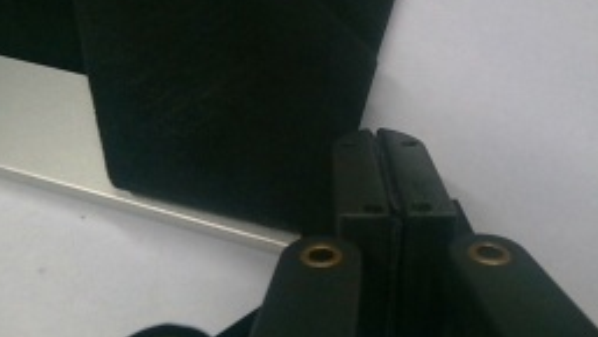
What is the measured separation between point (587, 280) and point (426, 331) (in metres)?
0.050

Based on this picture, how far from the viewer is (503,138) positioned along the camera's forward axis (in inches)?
4.77

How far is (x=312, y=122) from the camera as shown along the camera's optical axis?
101 millimetres

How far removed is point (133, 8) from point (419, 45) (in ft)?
0.248

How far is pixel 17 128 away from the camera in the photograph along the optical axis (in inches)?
5.02

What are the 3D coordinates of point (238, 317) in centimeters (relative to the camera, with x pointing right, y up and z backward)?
(-1.1, -2.9, -10.0)

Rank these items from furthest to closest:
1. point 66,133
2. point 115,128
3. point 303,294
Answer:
point 66,133, point 115,128, point 303,294

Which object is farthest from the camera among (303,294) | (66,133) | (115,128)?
(66,133)

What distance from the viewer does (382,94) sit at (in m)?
0.128

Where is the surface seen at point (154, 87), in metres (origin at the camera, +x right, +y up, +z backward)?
(-0.030, 0.017, -0.106)

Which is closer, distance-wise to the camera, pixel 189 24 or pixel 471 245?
pixel 471 245

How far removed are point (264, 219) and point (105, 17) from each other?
0.069 meters

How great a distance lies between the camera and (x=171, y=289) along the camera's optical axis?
0.109 m

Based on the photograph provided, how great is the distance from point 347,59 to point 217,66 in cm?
3.0

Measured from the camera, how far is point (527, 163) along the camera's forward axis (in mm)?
118

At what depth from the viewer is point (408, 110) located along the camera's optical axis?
12.7 centimetres

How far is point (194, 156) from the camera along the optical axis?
9.7cm

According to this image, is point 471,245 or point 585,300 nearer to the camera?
point 471,245

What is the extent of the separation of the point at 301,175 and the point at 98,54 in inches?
2.24

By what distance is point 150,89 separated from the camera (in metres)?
0.106

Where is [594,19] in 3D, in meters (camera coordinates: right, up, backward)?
(0.085, 0.043, -0.137)
